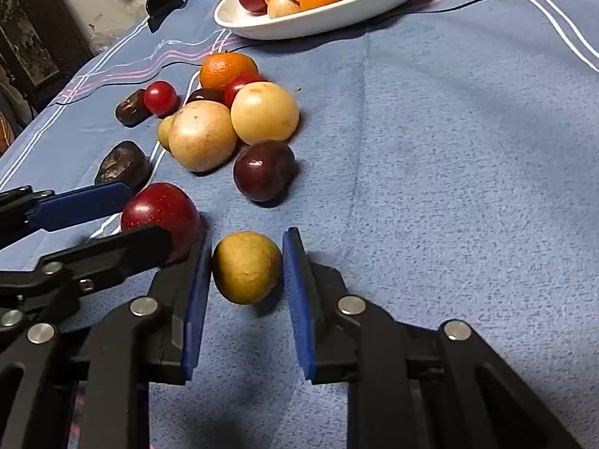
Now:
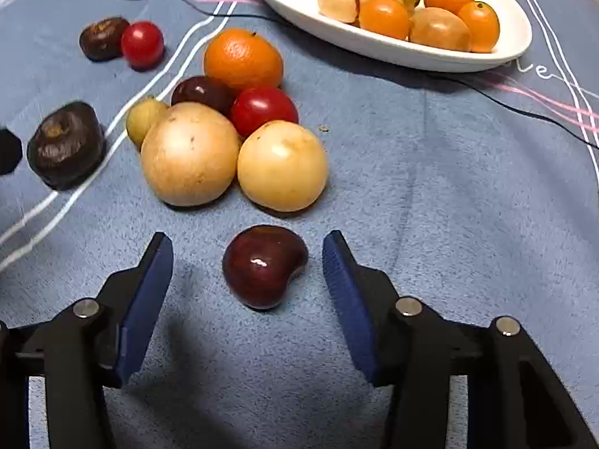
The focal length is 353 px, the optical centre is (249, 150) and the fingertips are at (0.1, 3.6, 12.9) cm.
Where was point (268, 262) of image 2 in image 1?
[261, 160]
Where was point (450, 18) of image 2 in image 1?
out of view
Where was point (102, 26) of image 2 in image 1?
[129, 100]
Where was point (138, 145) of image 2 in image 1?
[167, 146]
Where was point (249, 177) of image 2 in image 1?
[238, 124]
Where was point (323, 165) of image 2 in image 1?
[286, 97]
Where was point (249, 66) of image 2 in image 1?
[227, 70]
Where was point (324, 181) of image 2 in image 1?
[295, 110]
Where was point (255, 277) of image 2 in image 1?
[253, 173]
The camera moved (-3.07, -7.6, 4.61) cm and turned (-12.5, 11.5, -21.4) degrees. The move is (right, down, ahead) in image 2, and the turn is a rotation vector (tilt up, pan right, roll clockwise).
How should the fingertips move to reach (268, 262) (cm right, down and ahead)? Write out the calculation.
Match in image 1: (261, 160)
Lens distortion: small
Without the rotation = (261, 160) rotated by (12.5, -11.5, 21.4) degrees = (201, 74)
Shift in y = 74 - 262 = -188 px
Pixels from centre = 74 - 150 = -76 px
Depth = (focal length * move down - pixels from centre * move ahead) / shift = (353 * (-7.6) - (-76) * 4.61) / (-188) = (-2682.8 - (-350.36)) / (-188) = -2332.44 / (-188) = 12.4 cm
Right of the camera ≈ 0.7 cm
Down from the camera ≈ 4.1 cm
Offset = (right, down, depth) - fingertips = (0.7, 4.1, 12.4) - (0.1, 3.6, 12.9) = (0.6, 0.5, -0.5) cm
If I closed now, would that point be between the fingertips? yes
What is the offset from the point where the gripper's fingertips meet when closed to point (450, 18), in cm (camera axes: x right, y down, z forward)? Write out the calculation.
Match in image 1: out of view, so can't triangulate
Depth ≈ 19.6 cm
Right of the camera ≈ 13.5 cm
Down from the camera ≈ -8.8 cm
Offset = (right, down, depth) - fingertips = (13.5, -8.8, 19.6) - (0.1, 3.6, 12.9) = (13.4, -12.4, 6.7) cm
If I closed now, would that point be between the fingertips? no
